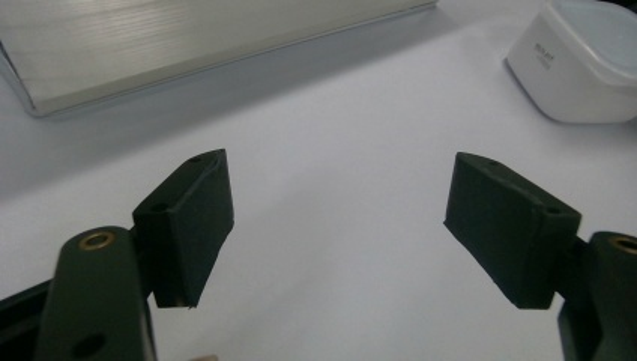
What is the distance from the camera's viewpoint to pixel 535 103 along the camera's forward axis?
32.3 cm

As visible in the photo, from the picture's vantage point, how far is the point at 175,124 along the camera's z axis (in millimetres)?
210

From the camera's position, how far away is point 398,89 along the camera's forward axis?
0.934 feet

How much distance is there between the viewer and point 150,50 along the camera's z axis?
0.220 metres

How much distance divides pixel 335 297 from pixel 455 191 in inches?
3.91

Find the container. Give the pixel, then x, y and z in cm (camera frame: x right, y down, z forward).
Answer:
(580, 62), at (22.4, -10.1, 27.6)

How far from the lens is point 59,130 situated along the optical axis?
189 mm

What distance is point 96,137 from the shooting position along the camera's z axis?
0.631 ft

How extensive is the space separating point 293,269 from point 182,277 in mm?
108

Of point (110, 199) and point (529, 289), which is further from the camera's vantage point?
point (110, 199)

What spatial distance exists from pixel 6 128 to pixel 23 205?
5.3 centimetres

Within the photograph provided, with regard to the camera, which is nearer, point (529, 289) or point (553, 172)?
point (529, 289)

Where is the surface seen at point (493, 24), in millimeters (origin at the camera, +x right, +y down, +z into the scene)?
(212, -189, 393)

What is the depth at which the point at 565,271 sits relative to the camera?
0.074 m

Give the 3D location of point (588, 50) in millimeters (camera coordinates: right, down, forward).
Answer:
(225, -109, 270)

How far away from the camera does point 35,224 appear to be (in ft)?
0.524

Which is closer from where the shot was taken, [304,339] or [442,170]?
[304,339]

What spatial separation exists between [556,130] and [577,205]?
86mm
